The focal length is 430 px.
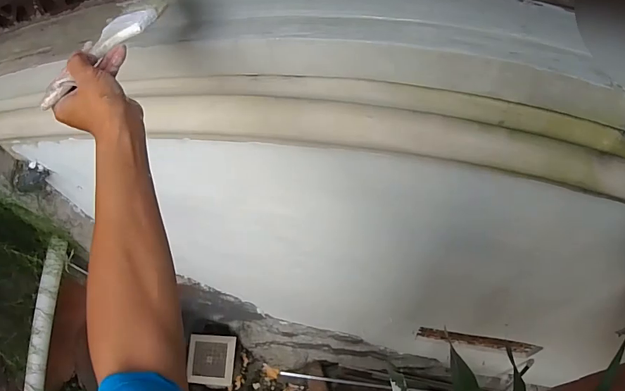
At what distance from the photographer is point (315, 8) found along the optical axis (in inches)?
20.22

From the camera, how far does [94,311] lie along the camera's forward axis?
320 millimetres

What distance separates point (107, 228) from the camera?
0.344 metres

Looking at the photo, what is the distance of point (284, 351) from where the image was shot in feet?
8.544

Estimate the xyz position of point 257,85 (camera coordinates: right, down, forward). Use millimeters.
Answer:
(-85, -173, 657)

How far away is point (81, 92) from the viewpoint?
38.0cm

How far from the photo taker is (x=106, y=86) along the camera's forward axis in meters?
0.385

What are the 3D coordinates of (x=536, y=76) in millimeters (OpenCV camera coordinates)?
(273, -161, 474)

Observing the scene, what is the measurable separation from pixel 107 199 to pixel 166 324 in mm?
124

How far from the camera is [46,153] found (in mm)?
1143

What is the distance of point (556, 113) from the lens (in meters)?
0.509

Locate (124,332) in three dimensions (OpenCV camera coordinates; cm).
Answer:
(-15.4, 10.5, 31.4)

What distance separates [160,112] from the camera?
79.6 cm
